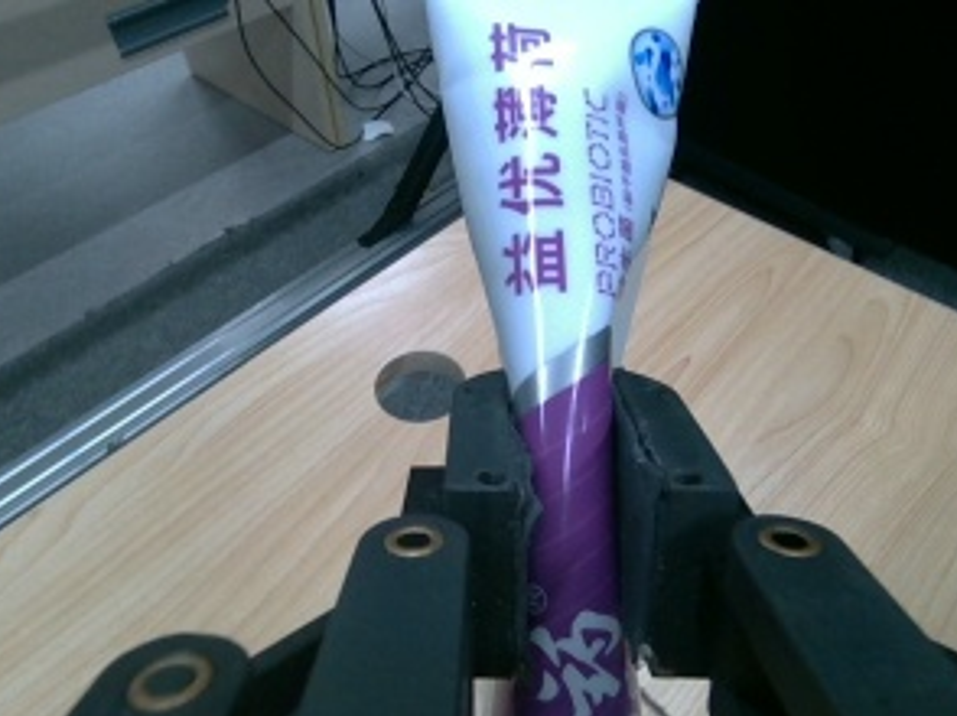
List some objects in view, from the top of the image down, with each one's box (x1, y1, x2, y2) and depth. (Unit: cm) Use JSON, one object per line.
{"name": "black plastic part", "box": [358, 107, 449, 247], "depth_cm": 126.5}
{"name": "black plastic part", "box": [615, 371, 752, 677], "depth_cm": 9.2}

